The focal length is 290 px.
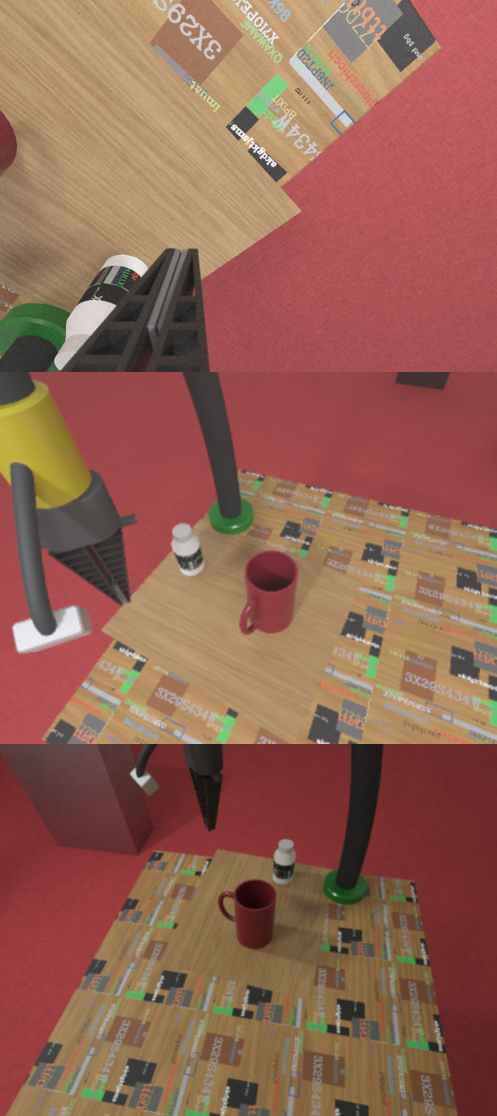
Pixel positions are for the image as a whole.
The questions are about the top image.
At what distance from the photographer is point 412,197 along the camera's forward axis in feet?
3.433

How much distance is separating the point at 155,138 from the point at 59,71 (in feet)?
0.253

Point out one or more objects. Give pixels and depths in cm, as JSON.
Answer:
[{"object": "bottle", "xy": [99, 302], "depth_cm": 22.8}]

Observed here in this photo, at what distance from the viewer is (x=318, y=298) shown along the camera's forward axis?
1277 millimetres

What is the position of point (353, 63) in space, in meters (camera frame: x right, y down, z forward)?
(0.073, -0.086, 0.201)

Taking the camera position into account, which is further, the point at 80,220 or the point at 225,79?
the point at 80,220

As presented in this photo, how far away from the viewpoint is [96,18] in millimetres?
191

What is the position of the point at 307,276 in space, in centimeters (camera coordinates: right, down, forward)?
(25.2, 38.5, 122.3)

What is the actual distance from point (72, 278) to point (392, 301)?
1353 millimetres

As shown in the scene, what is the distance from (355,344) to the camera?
55.70 inches

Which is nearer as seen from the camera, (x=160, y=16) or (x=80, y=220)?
(x=160, y=16)

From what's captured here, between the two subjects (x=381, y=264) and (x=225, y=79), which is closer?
(x=225, y=79)

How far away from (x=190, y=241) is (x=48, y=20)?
0.633 feet

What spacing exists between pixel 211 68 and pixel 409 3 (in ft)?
0.444

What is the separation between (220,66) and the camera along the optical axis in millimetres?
204

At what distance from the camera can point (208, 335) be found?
1.395 m

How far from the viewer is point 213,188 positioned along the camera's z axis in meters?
0.246

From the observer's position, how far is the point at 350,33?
193 millimetres
